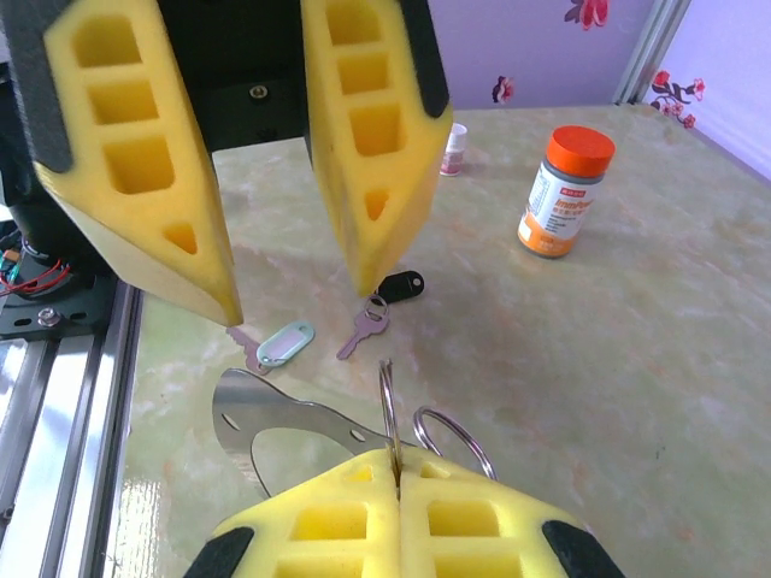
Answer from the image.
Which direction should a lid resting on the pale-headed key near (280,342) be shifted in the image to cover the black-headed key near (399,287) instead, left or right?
right

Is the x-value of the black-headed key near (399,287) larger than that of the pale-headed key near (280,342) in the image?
yes

